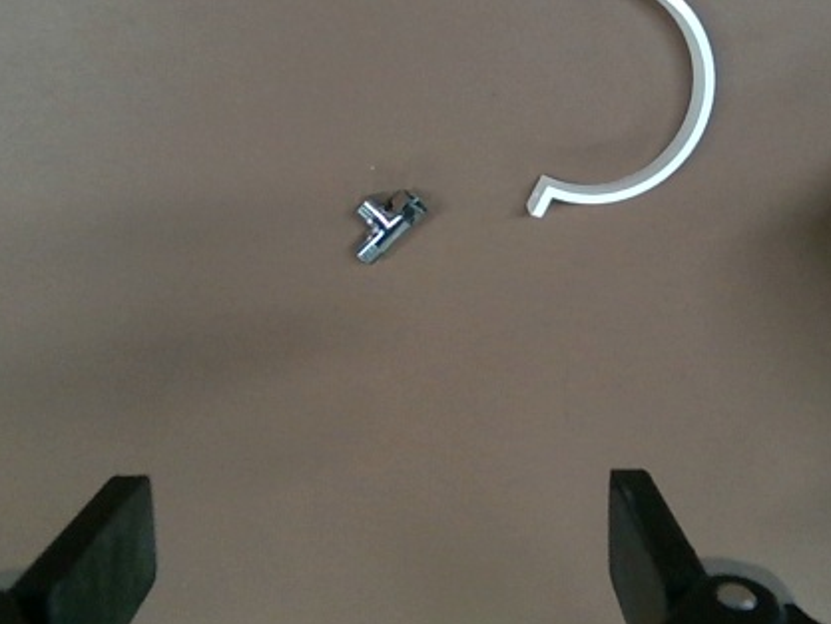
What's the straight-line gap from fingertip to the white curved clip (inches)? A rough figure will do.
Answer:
roughly 15 in
